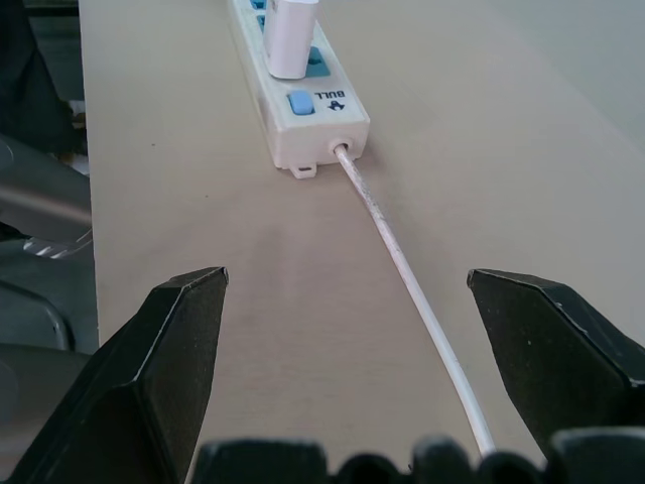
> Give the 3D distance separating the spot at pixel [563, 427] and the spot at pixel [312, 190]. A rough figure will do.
Taking depth into account, the spot at pixel [563, 427] and the spot at pixel [312, 190] are 195 millimeters apart.
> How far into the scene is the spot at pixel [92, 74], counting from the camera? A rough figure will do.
The spot at pixel [92, 74] has a depth from the camera of 275 millimeters.
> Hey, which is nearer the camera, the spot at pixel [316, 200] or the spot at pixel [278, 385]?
Comparing how far the spot at pixel [316, 200] and the spot at pixel [278, 385] are from the camera, the nearer is the spot at pixel [278, 385].
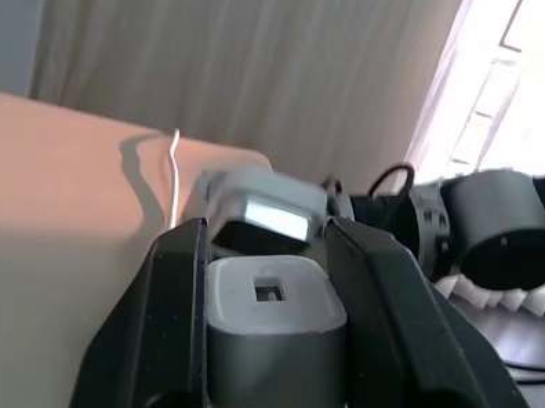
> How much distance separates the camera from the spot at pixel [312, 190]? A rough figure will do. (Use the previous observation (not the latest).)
The estimated depth of the spot at pixel [312, 190] from the camera is 246 millimeters.
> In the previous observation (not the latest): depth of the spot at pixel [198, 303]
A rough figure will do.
Along the camera's viewing axis, the spot at pixel [198, 303] is 80 millimeters out.
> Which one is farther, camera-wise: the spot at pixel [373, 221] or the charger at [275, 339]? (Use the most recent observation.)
From the camera's viewpoint, the farther of the spot at pixel [373, 221] and the charger at [275, 339] is the spot at pixel [373, 221].
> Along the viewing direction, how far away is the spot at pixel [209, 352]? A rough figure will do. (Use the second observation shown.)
Judging by eye, the spot at pixel [209, 352] is 78 millimeters from the camera.
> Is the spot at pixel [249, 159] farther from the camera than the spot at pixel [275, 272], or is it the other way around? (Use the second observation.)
In terms of distance to the camera, between the spot at pixel [249, 159] and the spot at pixel [275, 272] the larger belongs to the spot at pixel [249, 159].
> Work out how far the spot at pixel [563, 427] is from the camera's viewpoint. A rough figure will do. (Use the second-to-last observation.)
The camera is separated from the spot at pixel [563, 427] by 67 millimeters.
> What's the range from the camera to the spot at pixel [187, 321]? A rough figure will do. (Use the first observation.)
Looking through the camera, the spot at pixel [187, 321] is about 74 millimeters away.
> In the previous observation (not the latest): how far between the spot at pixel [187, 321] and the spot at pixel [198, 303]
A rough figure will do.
Taking depth into account, the spot at pixel [187, 321] and the spot at pixel [198, 303] are 7 millimeters apart.
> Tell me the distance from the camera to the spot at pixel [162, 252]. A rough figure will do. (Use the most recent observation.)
The range from the camera to the spot at pixel [162, 252] is 84 millimeters.
